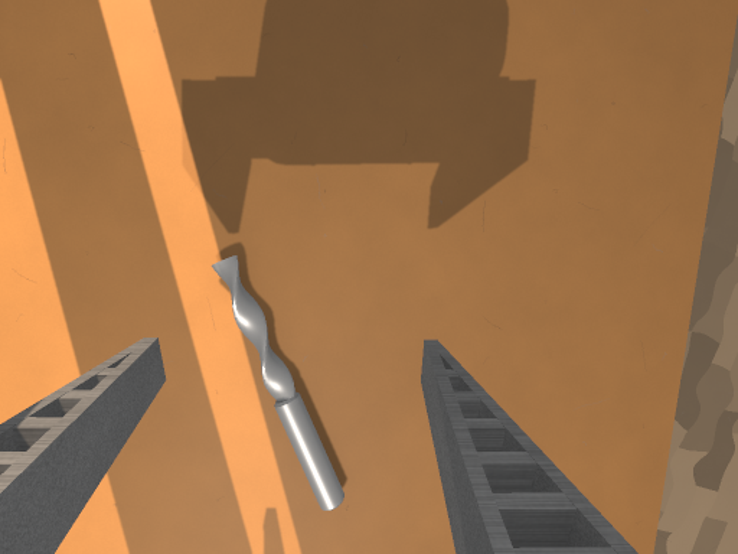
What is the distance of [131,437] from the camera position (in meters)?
0.183

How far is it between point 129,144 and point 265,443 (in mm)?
144

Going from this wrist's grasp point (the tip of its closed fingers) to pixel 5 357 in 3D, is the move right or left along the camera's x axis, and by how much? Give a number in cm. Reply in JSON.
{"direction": "left", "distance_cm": 13.4}

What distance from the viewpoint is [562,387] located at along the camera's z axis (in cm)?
20.0

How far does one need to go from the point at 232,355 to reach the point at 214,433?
0.037m

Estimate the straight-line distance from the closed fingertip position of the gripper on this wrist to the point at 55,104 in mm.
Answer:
154

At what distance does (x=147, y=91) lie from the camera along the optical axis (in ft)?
0.573

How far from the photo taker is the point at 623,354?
0.201m

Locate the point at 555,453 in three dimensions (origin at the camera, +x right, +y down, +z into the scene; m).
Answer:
(0.091, 0.086, 0.202)

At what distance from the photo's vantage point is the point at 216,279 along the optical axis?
18.2 cm

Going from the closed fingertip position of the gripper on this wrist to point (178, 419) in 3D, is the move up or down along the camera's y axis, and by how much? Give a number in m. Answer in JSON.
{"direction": "down", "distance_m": 0.039}

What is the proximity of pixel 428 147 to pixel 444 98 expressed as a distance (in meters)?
0.023

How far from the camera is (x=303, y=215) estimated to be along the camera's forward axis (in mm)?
184

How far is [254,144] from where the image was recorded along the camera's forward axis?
0.180 m

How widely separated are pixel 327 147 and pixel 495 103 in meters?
0.079

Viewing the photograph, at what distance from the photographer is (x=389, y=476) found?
7.67 inches

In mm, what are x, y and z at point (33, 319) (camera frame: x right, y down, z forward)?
(-143, 18, 176)

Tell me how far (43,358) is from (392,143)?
17.8 cm

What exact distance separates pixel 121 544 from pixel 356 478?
0.358ft

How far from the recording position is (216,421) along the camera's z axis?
186mm

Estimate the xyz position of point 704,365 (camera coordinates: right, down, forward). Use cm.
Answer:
(17.0, 4.5, 20.9)

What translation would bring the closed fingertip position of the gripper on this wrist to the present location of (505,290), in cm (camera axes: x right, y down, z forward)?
(8.6, -1.8, 7.3)
